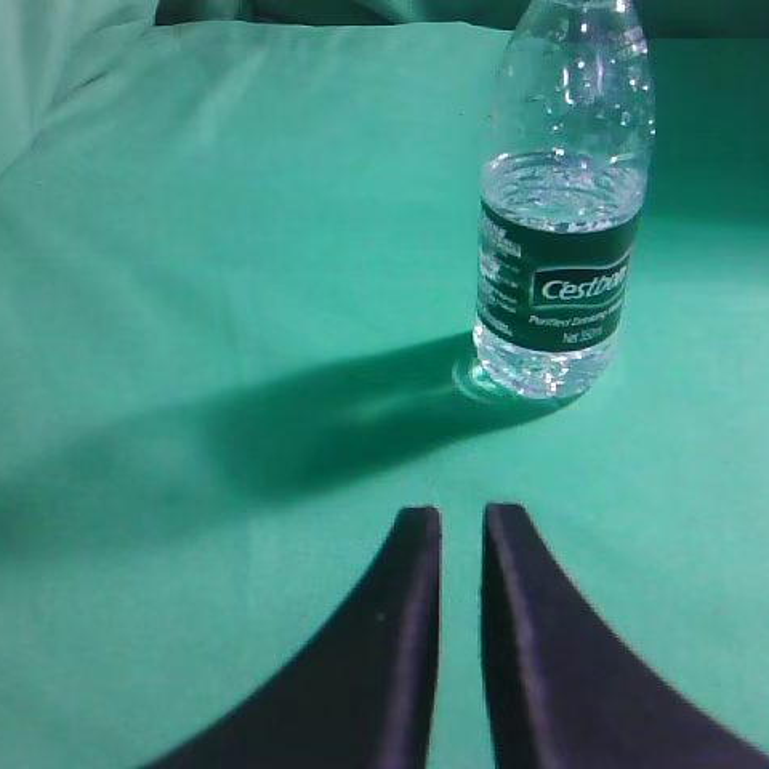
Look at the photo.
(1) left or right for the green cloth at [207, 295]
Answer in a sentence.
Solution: Relative to the end effector, the green cloth at [207, 295] falls on the left.
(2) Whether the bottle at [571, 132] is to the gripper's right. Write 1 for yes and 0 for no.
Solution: 1
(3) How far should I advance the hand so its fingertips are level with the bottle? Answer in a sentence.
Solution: The gripper's remaining advance to be level with the bottle is 161 mm.
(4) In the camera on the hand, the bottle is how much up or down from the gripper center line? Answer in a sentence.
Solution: In the tool frame, the bottle's up/down displacement from the approach line is 50 mm up.
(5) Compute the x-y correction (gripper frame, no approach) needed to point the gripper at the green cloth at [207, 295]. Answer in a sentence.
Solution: The sideways and vertical offset from the gripper's axis to the green cloth at [207, 295] is 124 mm left and 37 mm down.
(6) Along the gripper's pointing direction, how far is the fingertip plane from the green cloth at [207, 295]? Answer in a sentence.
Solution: Only counting the approach direction, the green cloth at [207, 295] is forward of the fingertip plane by 270 mm.
